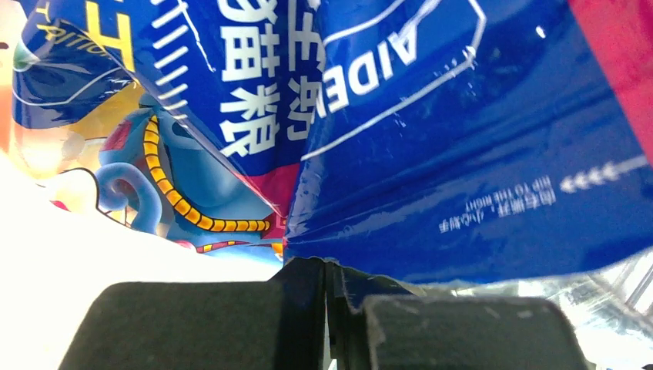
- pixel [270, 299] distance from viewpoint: 3.3 centimetres
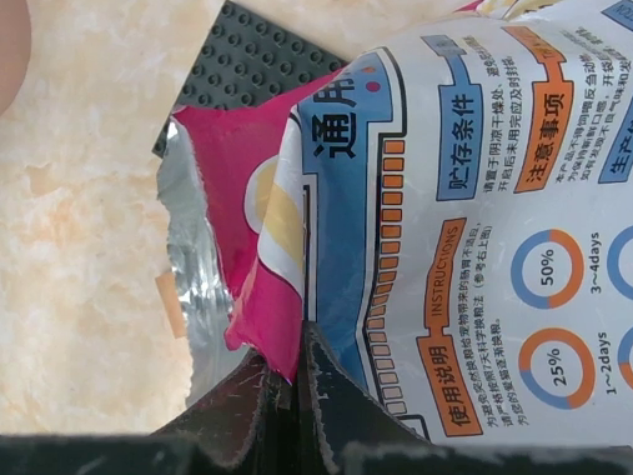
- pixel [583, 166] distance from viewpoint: 18.4 centimetres
